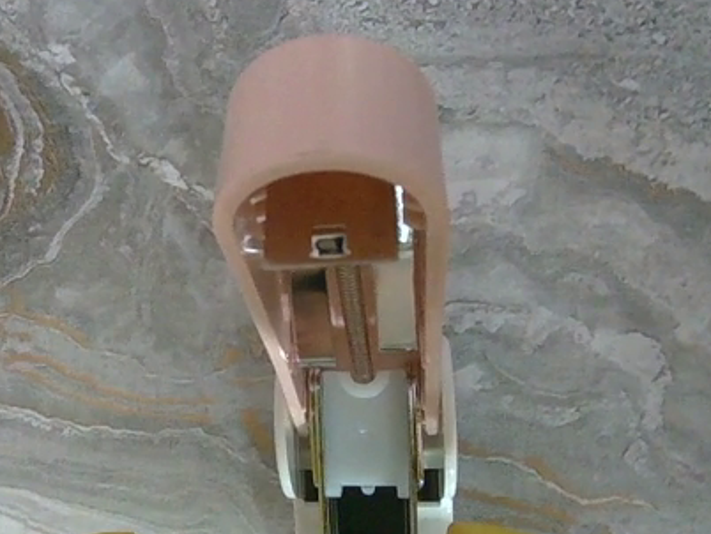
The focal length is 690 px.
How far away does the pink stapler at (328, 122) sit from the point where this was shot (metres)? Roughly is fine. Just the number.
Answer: 0.06
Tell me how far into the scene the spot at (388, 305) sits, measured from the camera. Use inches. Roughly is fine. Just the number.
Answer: 3
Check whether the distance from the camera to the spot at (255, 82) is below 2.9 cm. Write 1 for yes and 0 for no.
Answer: 0
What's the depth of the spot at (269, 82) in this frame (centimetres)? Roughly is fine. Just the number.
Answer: 6
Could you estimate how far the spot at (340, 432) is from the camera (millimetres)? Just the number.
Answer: 105
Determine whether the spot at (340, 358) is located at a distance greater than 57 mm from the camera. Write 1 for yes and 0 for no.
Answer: 1
